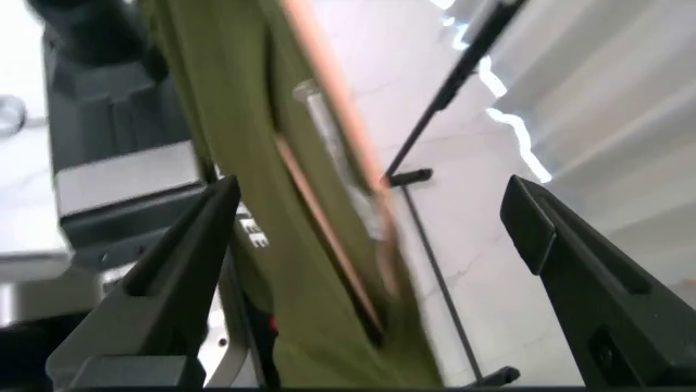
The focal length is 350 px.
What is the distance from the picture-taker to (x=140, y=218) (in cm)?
35.9

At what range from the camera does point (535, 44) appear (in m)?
1.327

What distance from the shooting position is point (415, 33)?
1636 mm

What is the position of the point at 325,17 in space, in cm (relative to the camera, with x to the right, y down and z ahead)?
(-8.6, -77.9, 155.5)

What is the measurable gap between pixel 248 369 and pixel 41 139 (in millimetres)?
1182

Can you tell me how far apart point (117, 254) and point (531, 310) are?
49.50 inches

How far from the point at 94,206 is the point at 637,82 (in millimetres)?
1361

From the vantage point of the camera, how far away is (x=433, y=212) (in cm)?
127.7

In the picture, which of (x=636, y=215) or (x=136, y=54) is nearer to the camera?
(x=136, y=54)

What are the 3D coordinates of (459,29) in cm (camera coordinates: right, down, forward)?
(54.4, -77.8, 166.3)

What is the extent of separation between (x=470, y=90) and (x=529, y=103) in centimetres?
25.0

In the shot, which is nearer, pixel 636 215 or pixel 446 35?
pixel 636 215

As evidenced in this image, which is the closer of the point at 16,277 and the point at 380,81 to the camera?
the point at 16,277

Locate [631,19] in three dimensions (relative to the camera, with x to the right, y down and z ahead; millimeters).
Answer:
(850, -517, 1028)

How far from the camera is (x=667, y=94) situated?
0.972 metres

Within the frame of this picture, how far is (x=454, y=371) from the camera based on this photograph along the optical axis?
3.494ft

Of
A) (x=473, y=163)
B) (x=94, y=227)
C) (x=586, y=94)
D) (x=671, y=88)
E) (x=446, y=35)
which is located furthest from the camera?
(x=446, y=35)

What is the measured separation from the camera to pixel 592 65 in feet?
3.801

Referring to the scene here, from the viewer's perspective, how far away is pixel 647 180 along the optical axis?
3.493ft

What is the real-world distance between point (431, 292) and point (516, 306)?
12.17 inches

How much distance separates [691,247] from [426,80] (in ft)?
3.470

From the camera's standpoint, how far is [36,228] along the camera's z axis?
0.970 meters

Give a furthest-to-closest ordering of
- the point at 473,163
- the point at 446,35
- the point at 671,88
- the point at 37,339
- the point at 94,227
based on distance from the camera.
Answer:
the point at 446,35 → the point at 473,163 → the point at 671,88 → the point at 94,227 → the point at 37,339
